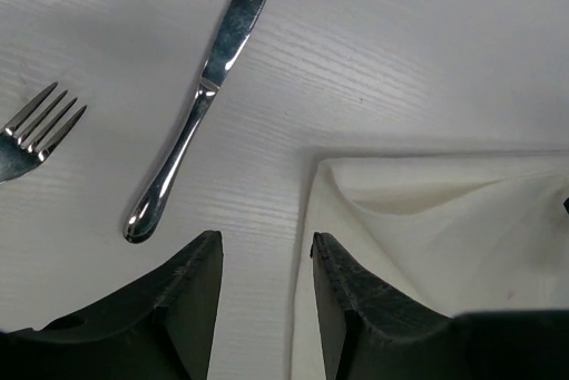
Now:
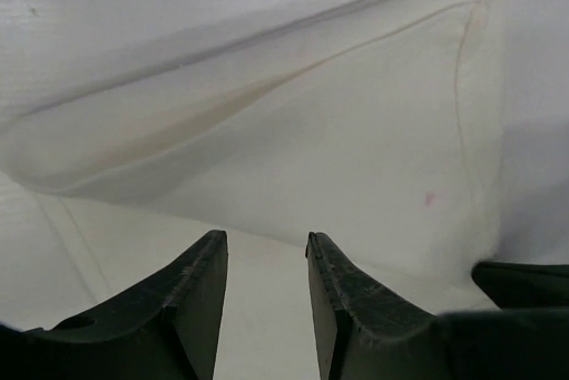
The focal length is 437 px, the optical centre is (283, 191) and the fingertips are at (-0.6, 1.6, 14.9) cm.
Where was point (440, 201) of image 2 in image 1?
[516, 299]
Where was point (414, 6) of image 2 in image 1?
[545, 166]
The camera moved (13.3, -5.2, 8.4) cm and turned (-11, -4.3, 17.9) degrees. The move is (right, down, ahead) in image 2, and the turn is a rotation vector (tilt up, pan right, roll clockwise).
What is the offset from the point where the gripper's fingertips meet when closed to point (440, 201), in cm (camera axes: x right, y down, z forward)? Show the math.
Match in image 1: (516, 299)
Lens distortion: small
Without the rotation = (516, 299) rotated by (11, 4.3, -17.9) degrees = (566, 133)
Disparity in x = 566 - 440 = 126 px
Pixels from centre = 566 - 283 = 283 px
Depth = (focal length * move right - pixels from centre * move ahead) / disparity = (437 * 13.3 - 283 * 8.4) / 126 = (5812.1 - 2377.2) / 126 = 3434.9 / 126 = 27.3 cm
Right of the camera = (x - centre x) * depth / focal length = (440 - 283) * 27.3 / 437 = 9.8 cm
Down from the camera = (y - centre y) * depth / focal length = (201 - 191) * 27.3 / 437 = 0.6 cm
Offset = (right, down, depth) - fingertips = (9.8, 0.6, 27.3) - (-0.6, 1.6, 14.9) = (10.4, -1.0, 12.4) cm
Between the fingers? no
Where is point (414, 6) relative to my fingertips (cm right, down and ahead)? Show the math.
Match in image 1: (545, 166)
Lens distortion: small
Without the rotation = (545, 166) rotated by (11, 4.3, -17.9) degrees = (569, -17)
Disparity in x = 569 - 414 = 155 px
Pixels from centre = 569 - 283 = 286 px
Depth = (focal length * move right - pixels from centre * move ahead) / disparity = (437 * 13.3 - 286 * 8.4) / 155 = (5812.1 - 2402.4) / 155 = 3409.7 / 155 = 22.0 cm
Right of the camera = (x - centre x) * depth / focal length = (414 - 283) * 22.0 / 437 = 6.6 cm
Down from the camera = (y - centre y) * depth / focal length = (6 - 191) * 22.0 / 437 = -9.3 cm
Offset = (right, down, depth) - fingertips = (6.6, -9.3, 22.0) - (-0.6, 1.6, 14.9) = (7.2, -10.9, 7.1) cm
Between the fingers? no
